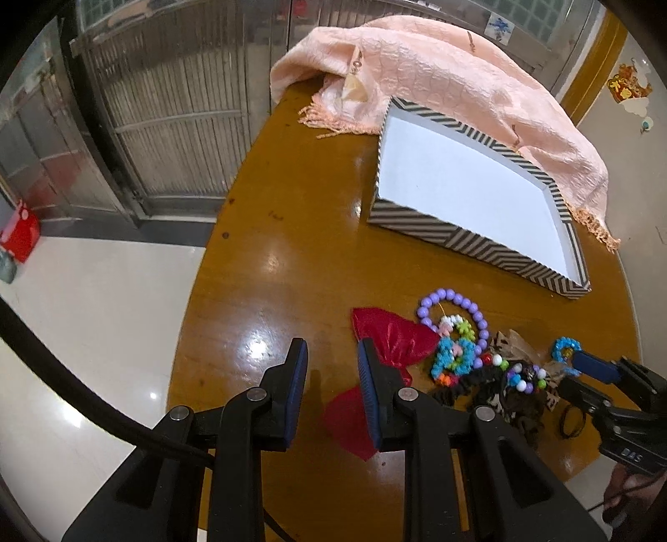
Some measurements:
**Which lies at the greater depth: the surface at (530, 289) or the surface at (164, 291)?**
the surface at (164, 291)

**Which lies at the greater depth: the surface at (541, 196) or the surface at (253, 334)?**
the surface at (541, 196)

**Which lies at the greater depth: the surface at (201, 218) or the surface at (406, 92)?**
the surface at (201, 218)

**How long would a straight line from the surface at (464, 363) to the surface at (253, 334) be?**
~0.164 meters

**The surface at (464, 363) is how far from the camera?**
~0.173 meters

